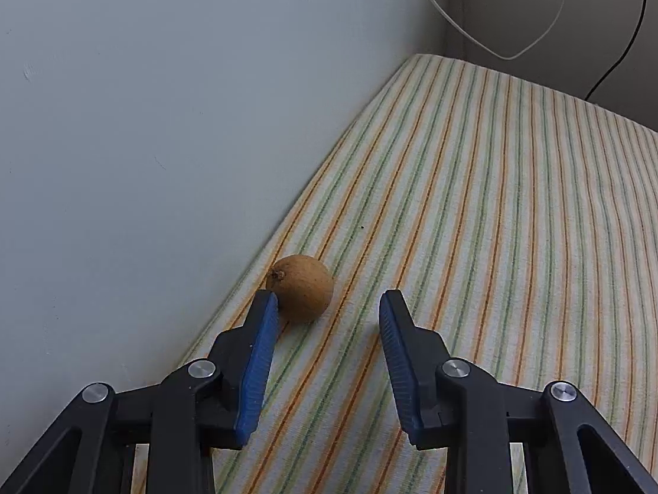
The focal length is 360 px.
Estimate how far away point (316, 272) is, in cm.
12.4
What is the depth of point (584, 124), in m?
0.203
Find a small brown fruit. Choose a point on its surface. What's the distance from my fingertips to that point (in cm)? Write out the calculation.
Where the fingertips would meet: pixel (328, 301), depth ≈ 13.1 cm
Small brown fruit: pixel (301, 282), depth ≈ 12.1 cm
Ahead = object depth − fingertip depth = 12.1 − 13.1 = -1.0 cm
Right of the fingertips ≈ -0.9 cm
Down from the fingertips ≈ -0.9 cm
Straight-line distance = √(ahead² + right² + down²) = √((-1.0)² + (-0.9)² + (-0.9)²) = 1.6 cm
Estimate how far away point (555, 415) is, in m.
0.054
